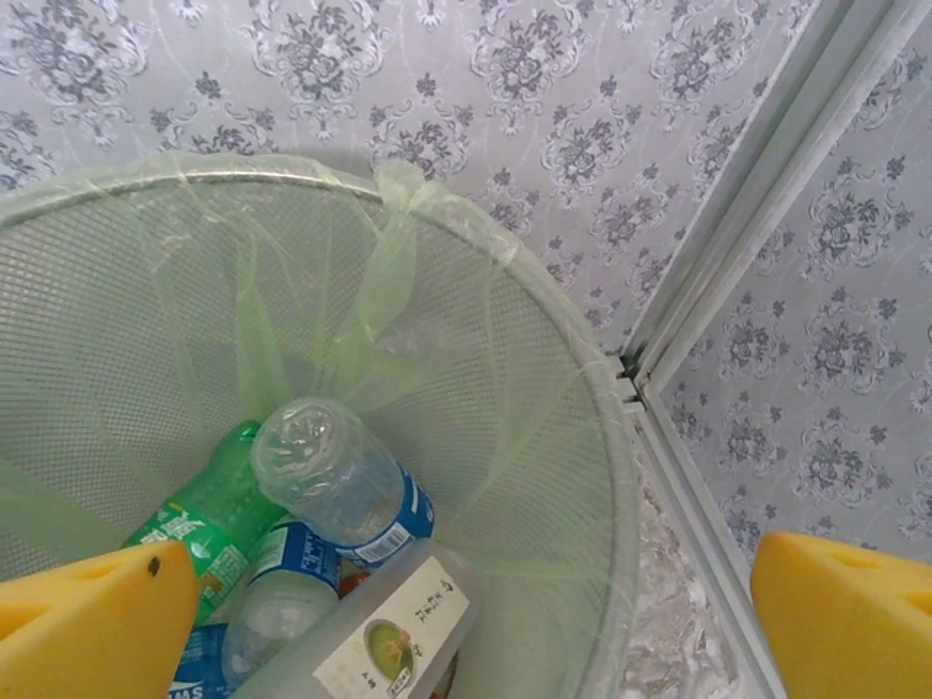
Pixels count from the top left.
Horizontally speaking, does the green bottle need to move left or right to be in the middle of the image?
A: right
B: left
A: right
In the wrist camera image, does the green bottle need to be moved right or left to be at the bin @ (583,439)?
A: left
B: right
B: right
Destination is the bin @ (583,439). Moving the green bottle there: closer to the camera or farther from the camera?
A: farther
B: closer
B: closer
